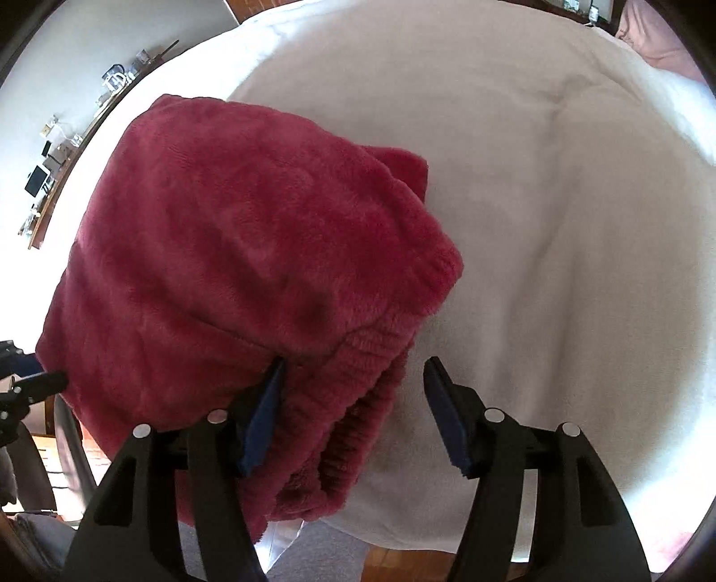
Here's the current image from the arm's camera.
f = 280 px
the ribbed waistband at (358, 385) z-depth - 0.11 metres.
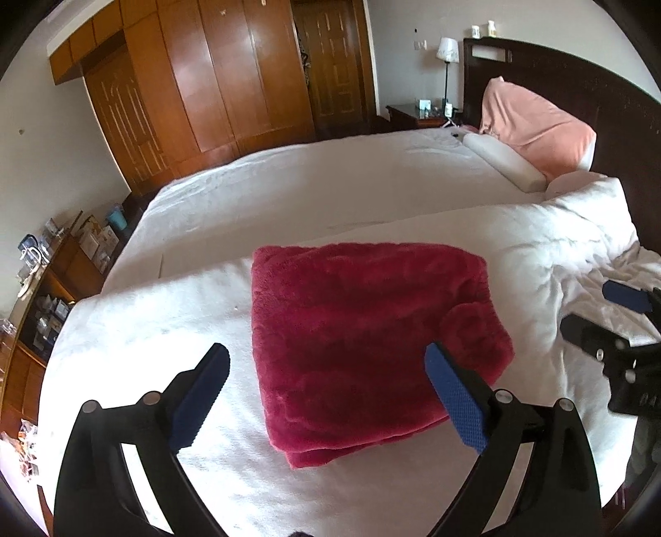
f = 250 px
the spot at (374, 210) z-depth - 0.75 metres.
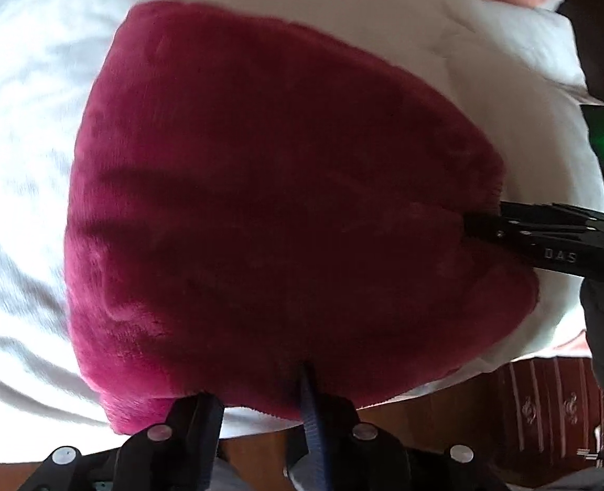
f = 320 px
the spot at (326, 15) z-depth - 0.32 metres.
